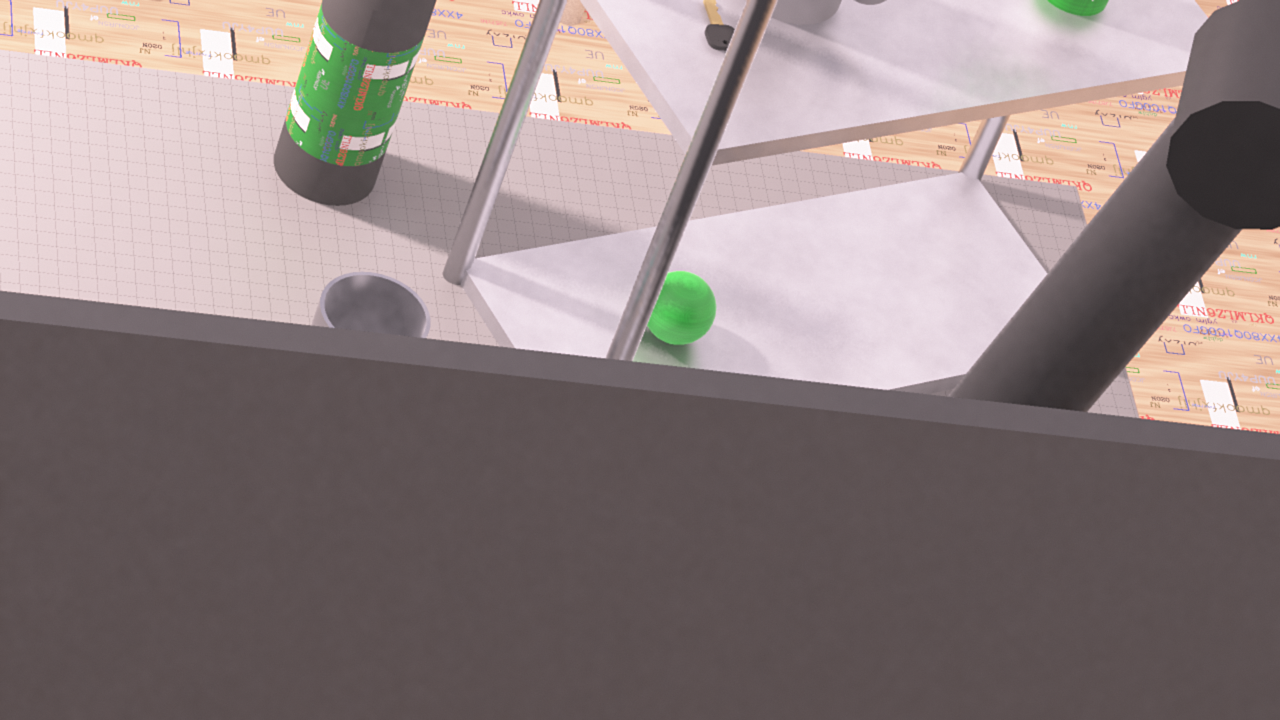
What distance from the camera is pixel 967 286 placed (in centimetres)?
343.8

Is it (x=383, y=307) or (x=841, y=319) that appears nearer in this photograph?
(x=383, y=307)

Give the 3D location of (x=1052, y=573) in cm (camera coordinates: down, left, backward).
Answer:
(11.7, -22.6, -254.4)

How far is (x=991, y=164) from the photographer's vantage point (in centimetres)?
471.6

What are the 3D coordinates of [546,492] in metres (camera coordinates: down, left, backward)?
(0.070, 0.049, -2.444)

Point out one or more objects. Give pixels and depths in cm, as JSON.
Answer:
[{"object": "ball", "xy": [683, 309], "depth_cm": 326.6}]

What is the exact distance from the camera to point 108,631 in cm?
248.1

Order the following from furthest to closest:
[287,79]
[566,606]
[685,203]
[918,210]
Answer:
[287,79] > [918,210] > [685,203] > [566,606]

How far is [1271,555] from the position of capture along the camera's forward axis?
255.6 centimetres

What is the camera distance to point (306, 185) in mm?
3315

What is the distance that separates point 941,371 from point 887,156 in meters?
1.332

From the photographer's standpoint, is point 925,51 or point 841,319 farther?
point 841,319

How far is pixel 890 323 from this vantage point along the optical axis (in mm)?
3384

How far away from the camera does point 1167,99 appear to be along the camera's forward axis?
191.88 inches

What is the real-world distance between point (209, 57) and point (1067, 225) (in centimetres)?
122.0

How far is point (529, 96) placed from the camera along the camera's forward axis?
125.27 inches

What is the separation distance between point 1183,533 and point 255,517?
50.9 centimetres

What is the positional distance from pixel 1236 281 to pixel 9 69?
1732 millimetres
